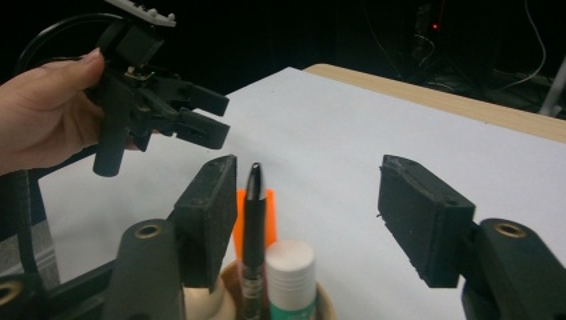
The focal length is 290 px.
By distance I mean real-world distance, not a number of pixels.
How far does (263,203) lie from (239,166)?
0.269 metres

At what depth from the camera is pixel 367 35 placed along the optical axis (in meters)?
1.417

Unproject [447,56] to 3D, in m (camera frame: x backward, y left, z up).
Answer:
(-1.653, -0.947, 0.591)

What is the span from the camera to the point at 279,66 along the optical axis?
1.610 metres

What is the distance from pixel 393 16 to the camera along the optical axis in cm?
132.3

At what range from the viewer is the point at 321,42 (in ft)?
4.964

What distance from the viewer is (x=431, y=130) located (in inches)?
15.29

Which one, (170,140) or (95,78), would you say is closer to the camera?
(95,78)

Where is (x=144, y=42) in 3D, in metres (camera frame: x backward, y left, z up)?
(-0.236, 0.113, 0.096)

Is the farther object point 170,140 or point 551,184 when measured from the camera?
point 170,140

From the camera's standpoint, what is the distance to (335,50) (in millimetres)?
1531

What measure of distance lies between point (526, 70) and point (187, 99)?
1715 millimetres

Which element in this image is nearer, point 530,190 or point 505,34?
point 530,190

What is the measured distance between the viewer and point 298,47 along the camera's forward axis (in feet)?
5.041

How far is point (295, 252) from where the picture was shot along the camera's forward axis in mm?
148

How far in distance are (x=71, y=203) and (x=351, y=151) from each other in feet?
1.196

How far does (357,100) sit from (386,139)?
12.1cm

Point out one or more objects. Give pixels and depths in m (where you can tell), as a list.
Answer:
- orange marker (268, 220)
- black pen (252, 227): 0.136 m
- glue stick (290, 274): 0.138 m
